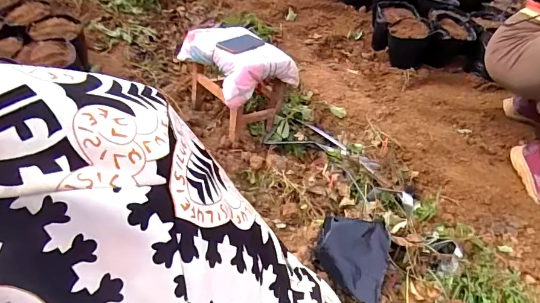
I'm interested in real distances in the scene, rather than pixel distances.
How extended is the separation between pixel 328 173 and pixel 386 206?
189 mm

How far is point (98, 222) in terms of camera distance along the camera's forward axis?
13.8 cm

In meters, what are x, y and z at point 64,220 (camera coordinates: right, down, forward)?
(-0.074, 0.025, 0.134)

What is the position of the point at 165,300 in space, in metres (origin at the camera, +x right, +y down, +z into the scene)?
(-0.041, 0.059, 0.147)

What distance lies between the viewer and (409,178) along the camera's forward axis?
1.047 metres

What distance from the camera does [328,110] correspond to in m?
1.276

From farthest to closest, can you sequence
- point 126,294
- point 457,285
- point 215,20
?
point 215,20 > point 457,285 > point 126,294

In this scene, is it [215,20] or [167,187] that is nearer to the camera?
[167,187]

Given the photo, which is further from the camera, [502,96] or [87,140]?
[502,96]

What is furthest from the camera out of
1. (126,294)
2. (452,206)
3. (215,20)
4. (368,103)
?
(215,20)

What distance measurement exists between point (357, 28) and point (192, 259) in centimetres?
180.3

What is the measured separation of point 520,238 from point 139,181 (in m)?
1.044

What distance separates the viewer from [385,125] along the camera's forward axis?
47.46 inches

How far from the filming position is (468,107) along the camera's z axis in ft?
4.323

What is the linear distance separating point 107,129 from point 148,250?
50 mm

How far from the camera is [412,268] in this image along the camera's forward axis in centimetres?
91.4

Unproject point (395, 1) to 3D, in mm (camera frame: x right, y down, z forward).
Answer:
(545, -650, 1615)

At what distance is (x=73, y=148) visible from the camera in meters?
0.140

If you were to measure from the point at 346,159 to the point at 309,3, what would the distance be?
116.8cm

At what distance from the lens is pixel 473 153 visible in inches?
44.71

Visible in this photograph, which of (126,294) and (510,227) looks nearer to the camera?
(126,294)

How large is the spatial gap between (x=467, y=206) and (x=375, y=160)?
268 millimetres

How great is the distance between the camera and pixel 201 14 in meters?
1.760
